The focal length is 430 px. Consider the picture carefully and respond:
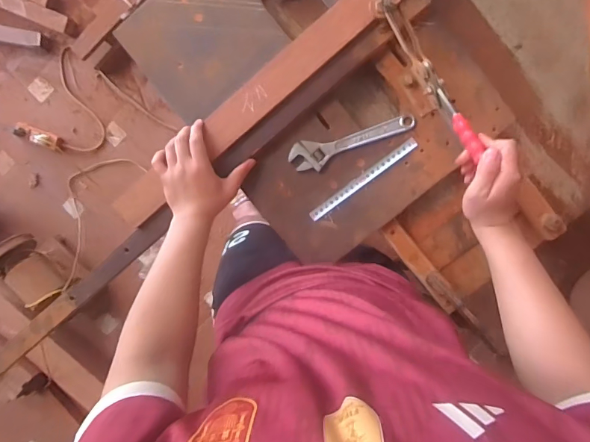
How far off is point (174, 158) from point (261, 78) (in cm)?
17.4

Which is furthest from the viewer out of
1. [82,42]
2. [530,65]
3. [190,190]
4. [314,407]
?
[82,42]

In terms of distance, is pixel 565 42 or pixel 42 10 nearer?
pixel 565 42

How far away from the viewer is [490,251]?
55.5cm

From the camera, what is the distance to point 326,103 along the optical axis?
683mm

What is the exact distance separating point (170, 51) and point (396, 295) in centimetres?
50.4

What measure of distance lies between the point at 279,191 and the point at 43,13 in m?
1.36

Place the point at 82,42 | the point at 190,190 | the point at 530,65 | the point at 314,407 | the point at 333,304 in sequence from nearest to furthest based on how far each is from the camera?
the point at 314,407, the point at 333,304, the point at 190,190, the point at 530,65, the point at 82,42

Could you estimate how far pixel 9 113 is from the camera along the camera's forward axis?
1.60 m

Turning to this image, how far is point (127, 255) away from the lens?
0.69 metres

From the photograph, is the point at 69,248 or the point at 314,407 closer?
the point at 314,407

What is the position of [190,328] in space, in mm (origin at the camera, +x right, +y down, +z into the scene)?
(-134, 137, 549)

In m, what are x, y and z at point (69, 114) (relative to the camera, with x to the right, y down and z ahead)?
(-0.837, -0.394, 1.595)

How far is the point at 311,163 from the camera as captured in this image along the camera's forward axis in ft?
2.20

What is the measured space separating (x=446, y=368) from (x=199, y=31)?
59.3 cm

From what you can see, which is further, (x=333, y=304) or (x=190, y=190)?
(x=190, y=190)

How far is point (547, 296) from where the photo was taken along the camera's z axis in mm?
510

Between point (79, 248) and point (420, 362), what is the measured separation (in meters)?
1.51

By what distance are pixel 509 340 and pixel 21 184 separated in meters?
1.71

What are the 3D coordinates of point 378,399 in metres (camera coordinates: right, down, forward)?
(0.063, 0.134, 0.323)

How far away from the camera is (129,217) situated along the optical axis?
67.5 centimetres

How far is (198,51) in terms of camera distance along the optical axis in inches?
26.65

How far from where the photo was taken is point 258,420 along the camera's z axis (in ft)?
1.05
